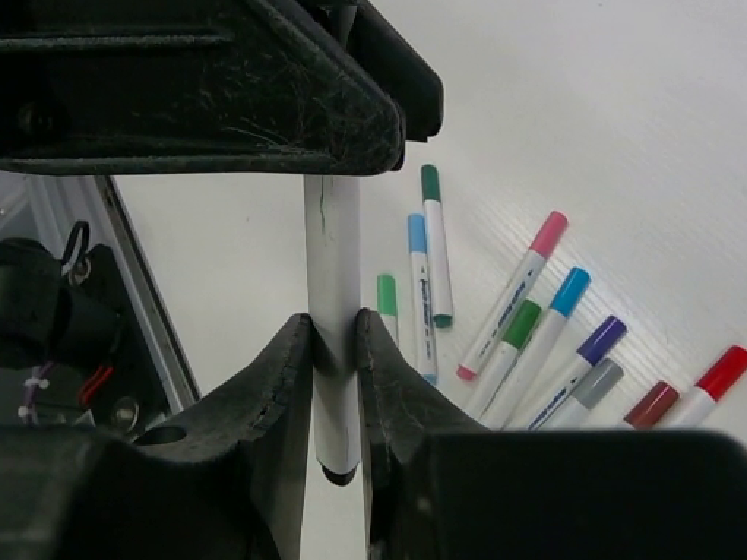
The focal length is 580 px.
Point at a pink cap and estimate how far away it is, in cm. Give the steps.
Pixel: (547, 239)
Edges: (538, 254), (562, 214)
Apparent size = √((562 − 538)² + (254 − 214)²) = 47 px
True size ≈ 3.0 cm
Distance from the camera = focal length × true size ÷ apparent size = 580 × 3.0 ÷ 47 = 37.0 cm
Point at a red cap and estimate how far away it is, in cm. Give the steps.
Pixel: (736, 361)
Edges: (706, 392), (746, 350)
Apparent size = √((746 − 706)² + (392 − 350)²) = 58 px
True size ≈ 3.0 cm
Distance from the camera = focal length × true size ÷ apparent size = 580 × 3.0 ÷ 58 = 30.0 cm
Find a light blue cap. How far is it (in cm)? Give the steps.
Pixel: (576, 282)
Edges: (558, 312), (583, 271)
Apparent size = √((583 − 558)² + (312 − 271)²) = 48 px
True size ≈ 2.9 cm
Distance from the camera = focal length × true size ÷ apparent size = 580 × 2.9 ÷ 48 = 35.0 cm
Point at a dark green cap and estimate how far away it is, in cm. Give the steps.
Pixel: (521, 326)
Edges: (511, 344), (534, 303)
Apparent size = √((534 − 511)² + (344 − 303)²) = 47 px
True size ≈ 2.9 cm
Distance from the camera = focal length × true size ÷ apparent size = 580 × 2.9 ÷ 47 = 35.8 cm
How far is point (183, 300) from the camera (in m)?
0.500
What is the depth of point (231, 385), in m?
0.096
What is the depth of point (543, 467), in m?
0.033
